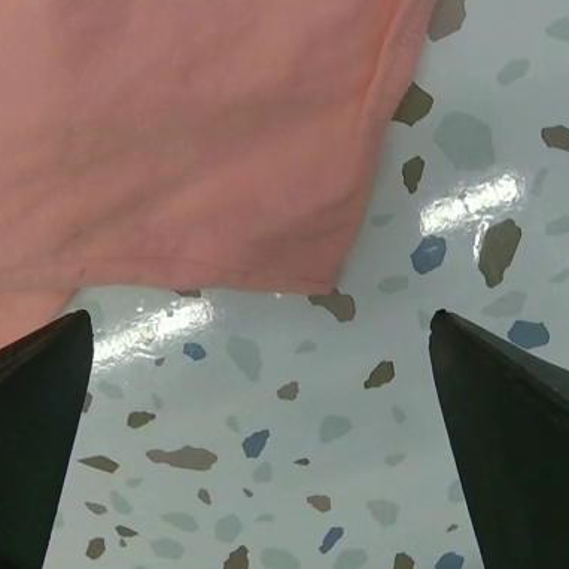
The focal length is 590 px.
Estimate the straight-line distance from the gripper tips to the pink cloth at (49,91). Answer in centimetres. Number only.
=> 13.4
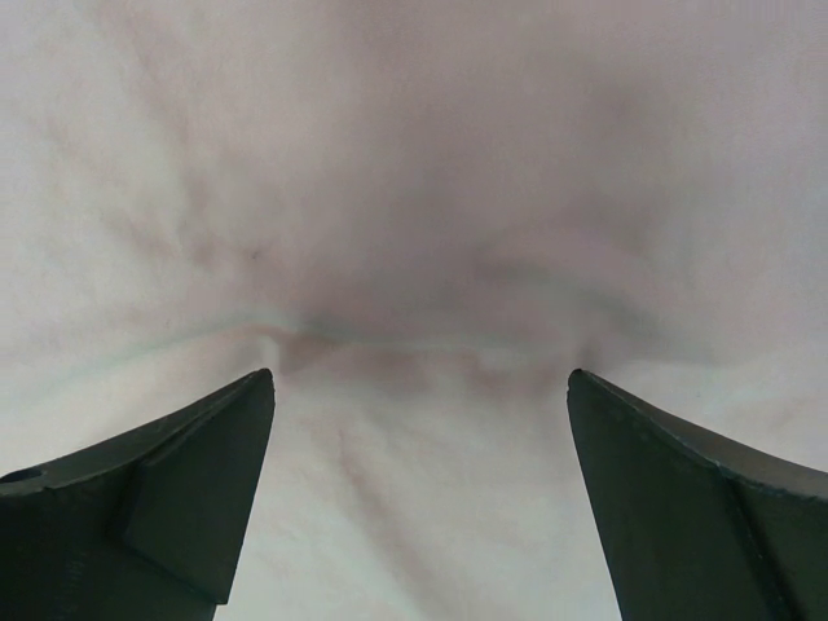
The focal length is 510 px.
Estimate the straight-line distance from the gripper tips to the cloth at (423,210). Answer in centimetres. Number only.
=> 4.9
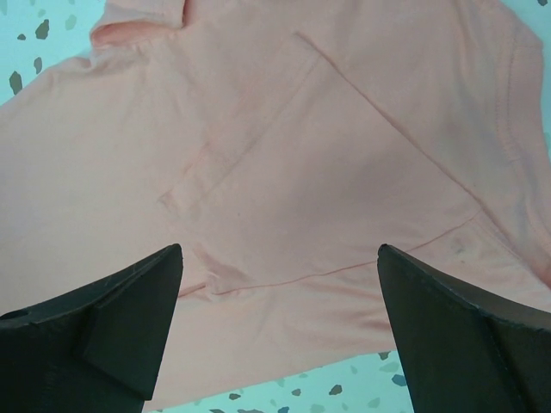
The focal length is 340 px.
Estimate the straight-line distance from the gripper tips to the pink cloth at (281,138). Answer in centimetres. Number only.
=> 13.3
